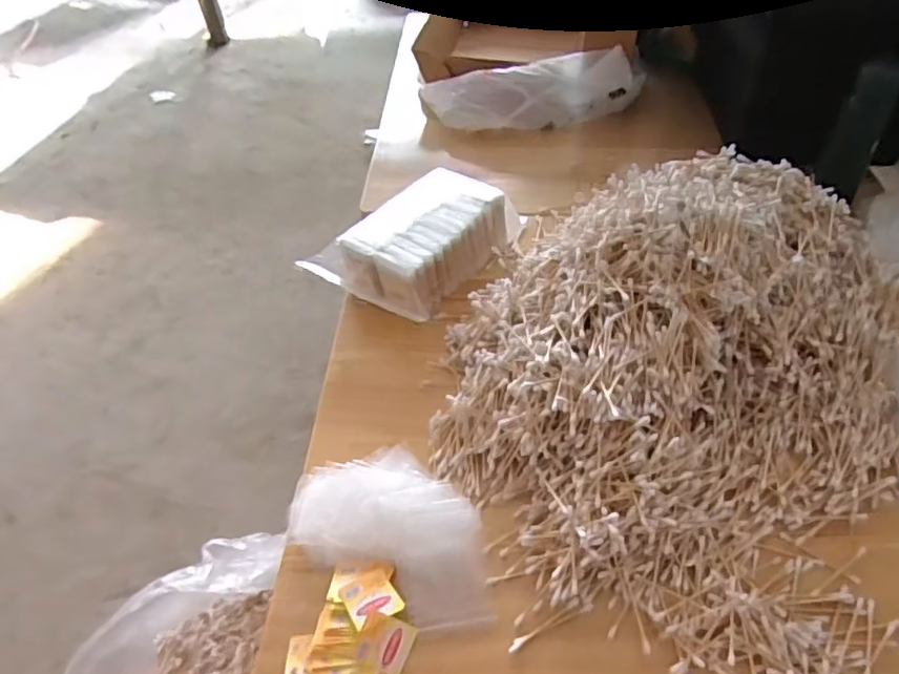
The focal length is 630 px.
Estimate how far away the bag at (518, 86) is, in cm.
102.0
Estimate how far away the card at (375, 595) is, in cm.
49.2
